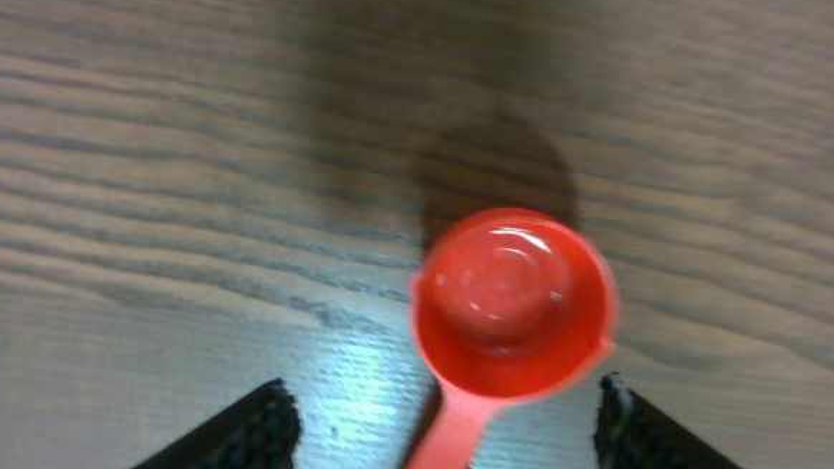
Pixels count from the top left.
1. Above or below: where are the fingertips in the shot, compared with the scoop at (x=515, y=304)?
Below
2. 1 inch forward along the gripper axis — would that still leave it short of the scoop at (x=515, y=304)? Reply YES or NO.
YES
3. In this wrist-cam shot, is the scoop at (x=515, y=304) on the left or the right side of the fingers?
Right
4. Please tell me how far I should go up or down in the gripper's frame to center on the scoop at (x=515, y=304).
Down 0.9 inches
